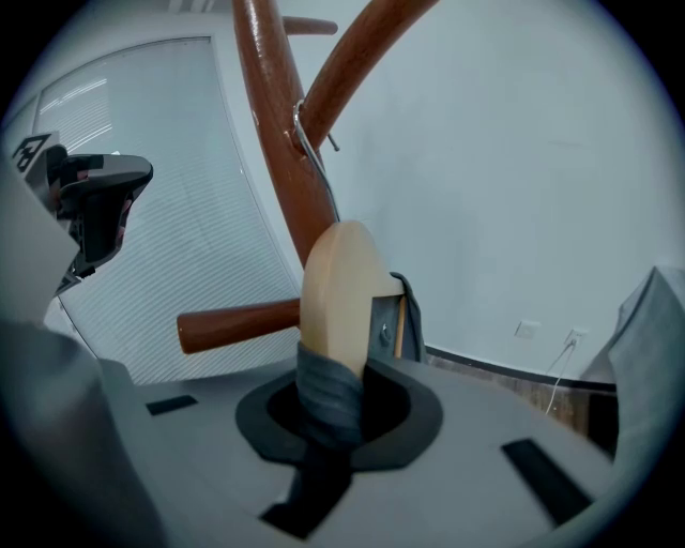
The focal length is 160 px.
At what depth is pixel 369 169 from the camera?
56.0 centimetres

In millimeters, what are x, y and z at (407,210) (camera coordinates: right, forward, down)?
(236, 565, -233)

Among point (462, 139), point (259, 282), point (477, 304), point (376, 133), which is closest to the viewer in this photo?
point (462, 139)

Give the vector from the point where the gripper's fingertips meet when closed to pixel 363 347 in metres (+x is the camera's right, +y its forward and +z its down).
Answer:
(0.018, -0.020, -0.011)

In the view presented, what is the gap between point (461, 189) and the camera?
41.1cm

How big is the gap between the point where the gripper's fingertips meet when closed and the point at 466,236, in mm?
596

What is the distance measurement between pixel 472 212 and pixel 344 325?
585mm

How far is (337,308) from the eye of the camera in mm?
77

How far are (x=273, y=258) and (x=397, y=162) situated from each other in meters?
0.683

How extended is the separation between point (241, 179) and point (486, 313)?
123.5cm

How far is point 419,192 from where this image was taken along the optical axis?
501 millimetres

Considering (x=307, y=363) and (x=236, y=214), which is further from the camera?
(x=236, y=214)

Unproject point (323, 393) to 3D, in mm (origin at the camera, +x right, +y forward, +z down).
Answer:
(-10, 66, 57)

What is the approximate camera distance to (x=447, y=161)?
387mm

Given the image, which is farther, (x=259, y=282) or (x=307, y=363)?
(x=259, y=282)

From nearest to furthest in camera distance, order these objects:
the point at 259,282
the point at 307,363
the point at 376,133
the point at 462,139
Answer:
the point at 307,363, the point at 462,139, the point at 376,133, the point at 259,282

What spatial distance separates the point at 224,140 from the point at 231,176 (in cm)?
17.8

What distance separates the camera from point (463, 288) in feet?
1.904

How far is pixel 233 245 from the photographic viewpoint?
0.620 meters

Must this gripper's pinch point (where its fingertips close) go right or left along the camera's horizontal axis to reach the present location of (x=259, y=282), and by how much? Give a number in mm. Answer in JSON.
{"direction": "left", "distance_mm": 401}

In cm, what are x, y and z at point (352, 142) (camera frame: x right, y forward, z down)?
(3.1, 52.7, -50.0)

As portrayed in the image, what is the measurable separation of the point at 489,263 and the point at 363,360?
64.1cm

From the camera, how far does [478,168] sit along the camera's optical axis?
0.341 m

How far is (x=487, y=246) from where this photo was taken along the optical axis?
0.445m

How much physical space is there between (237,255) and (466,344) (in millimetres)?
1231

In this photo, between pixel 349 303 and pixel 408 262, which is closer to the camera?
pixel 349 303

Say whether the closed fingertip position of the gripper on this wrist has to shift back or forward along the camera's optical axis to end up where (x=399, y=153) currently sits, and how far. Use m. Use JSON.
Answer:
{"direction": "forward", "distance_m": 0.354}
